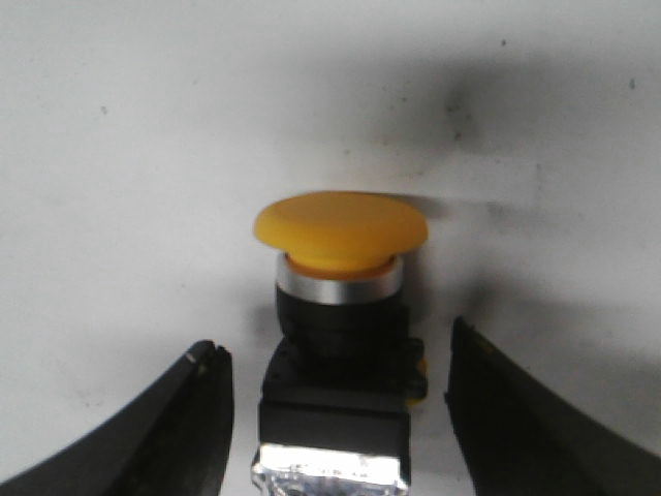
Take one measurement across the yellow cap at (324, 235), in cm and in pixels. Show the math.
Actual span ≈ 4.0 cm
Endpoints: (255, 235), (427, 235)
Span in the image = 427 − 255 = 172 px
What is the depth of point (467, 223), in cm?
12.9
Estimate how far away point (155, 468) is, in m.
0.074
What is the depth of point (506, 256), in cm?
12.9
